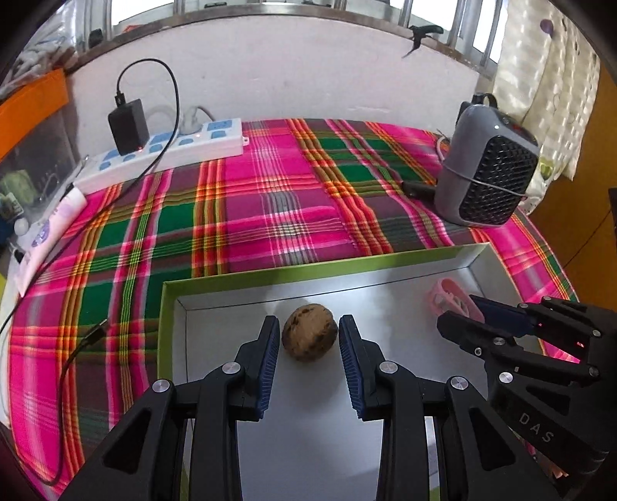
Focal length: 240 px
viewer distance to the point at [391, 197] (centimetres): 23
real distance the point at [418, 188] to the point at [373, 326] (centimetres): 18
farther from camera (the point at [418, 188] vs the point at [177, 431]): point at [418, 188]
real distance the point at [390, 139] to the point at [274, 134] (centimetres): 19
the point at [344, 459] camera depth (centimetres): 10
